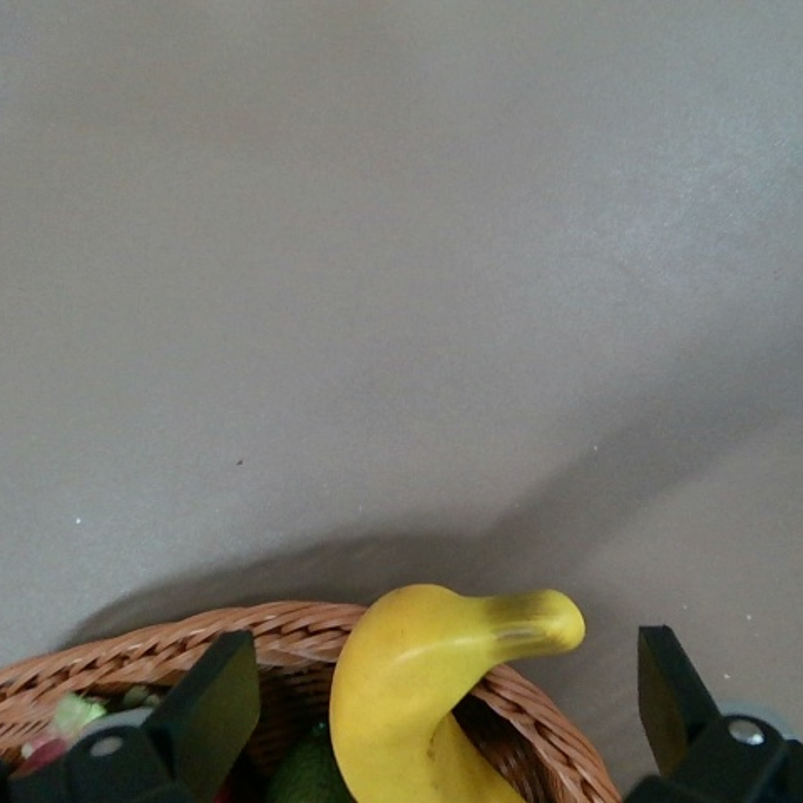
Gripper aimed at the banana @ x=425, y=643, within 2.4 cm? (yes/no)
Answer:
yes
